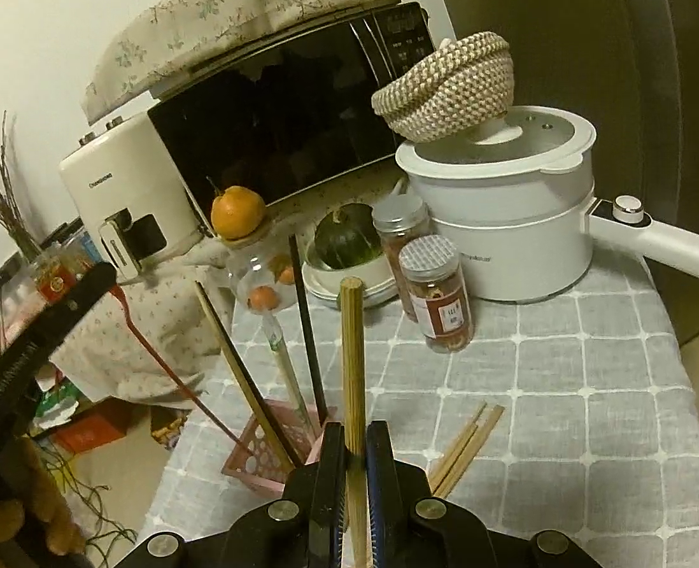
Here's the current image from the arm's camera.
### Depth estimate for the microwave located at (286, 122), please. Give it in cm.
55.9 cm

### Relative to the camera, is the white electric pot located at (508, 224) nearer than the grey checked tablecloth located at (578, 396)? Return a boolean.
False

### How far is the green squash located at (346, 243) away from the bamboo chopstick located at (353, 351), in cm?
39.8 cm

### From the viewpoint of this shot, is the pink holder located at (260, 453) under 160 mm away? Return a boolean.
False

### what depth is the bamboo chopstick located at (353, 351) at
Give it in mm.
112 mm

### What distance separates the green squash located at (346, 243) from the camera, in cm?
50.3 cm

